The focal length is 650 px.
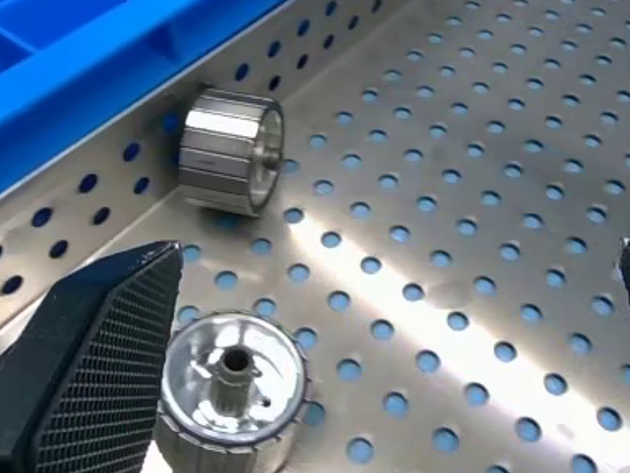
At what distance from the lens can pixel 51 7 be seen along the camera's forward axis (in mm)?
228

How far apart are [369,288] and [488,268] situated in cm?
3.9

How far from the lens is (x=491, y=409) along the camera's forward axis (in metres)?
0.18

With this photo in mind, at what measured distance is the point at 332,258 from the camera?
213mm

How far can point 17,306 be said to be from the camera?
0.640 ft

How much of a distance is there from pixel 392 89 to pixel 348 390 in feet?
0.42

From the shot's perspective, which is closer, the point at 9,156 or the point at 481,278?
the point at 9,156

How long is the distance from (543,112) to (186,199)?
0.467 feet

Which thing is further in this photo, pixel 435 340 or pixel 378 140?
pixel 378 140

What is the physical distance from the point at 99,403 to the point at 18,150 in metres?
0.13

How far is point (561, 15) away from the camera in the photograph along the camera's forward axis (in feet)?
0.94

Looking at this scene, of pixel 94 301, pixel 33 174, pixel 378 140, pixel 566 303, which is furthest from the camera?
pixel 378 140

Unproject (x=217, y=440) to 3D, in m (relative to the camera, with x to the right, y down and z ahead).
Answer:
(-0.023, 0.048, 0.157)

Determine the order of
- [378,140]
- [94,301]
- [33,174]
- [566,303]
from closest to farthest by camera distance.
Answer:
[94,301] < [33,174] < [566,303] < [378,140]

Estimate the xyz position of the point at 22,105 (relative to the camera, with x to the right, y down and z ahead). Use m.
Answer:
(-0.074, -0.033, 0.163)

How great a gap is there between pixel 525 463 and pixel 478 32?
0.18 metres

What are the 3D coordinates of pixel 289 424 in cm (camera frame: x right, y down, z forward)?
(-0.6, 4.5, 16.1)

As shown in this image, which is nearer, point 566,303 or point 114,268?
point 114,268

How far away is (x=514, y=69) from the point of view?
0.872 ft

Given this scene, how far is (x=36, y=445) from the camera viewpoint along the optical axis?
60 millimetres

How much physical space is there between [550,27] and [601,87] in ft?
0.14

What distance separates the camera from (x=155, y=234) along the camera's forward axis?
219 millimetres

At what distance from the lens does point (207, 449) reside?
0.513ft
